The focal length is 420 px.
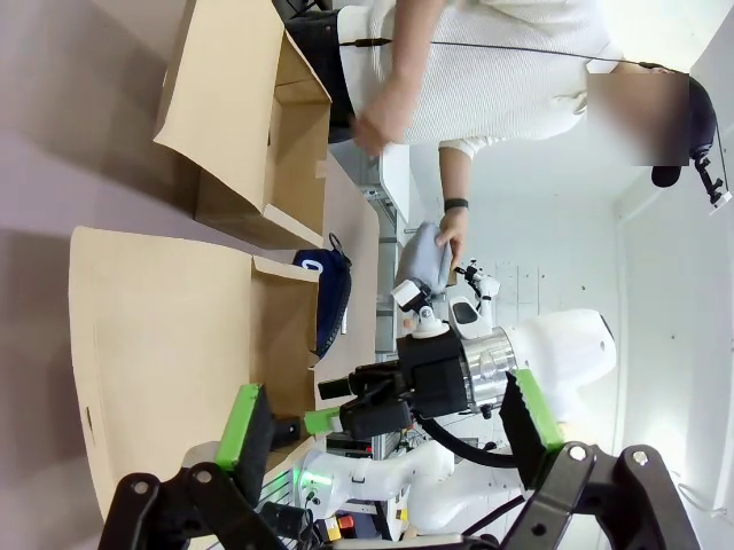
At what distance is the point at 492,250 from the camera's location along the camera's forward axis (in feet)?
11.546

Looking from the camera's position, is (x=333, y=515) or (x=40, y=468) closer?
(x=40, y=468)

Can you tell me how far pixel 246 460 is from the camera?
0.341ft

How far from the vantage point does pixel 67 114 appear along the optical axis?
0.824ft

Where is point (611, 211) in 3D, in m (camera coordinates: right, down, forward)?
(2.232, -0.635, 3.304)

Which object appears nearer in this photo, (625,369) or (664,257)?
(664,257)

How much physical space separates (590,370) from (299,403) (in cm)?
38.1

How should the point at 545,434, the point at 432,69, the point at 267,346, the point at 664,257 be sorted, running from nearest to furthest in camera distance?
the point at 545,434, the point at 267,346, the point at 432,69, the point at 664,257

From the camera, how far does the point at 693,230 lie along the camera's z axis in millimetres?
2235

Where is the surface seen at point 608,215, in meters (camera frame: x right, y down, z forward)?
(2.190, -0.591, 3.305)

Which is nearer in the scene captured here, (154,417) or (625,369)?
(154,417)

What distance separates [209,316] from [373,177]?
4.383 ft

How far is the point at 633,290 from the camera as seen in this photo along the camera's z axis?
9.977 ft

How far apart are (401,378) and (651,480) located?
0.348m

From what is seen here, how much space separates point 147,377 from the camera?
25.5 cm

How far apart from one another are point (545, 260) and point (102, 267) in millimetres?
3616

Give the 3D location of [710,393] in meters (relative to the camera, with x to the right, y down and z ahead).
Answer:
(2.147, 0.703, 1.889)

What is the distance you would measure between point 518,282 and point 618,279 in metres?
0.935

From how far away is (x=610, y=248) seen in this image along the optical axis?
326.4 cm

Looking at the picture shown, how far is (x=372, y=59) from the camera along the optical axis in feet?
2.404

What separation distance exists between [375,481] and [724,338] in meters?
2.331

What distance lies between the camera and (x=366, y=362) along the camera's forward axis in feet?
3.733

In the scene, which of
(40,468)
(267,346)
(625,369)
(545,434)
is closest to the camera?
(545,434)
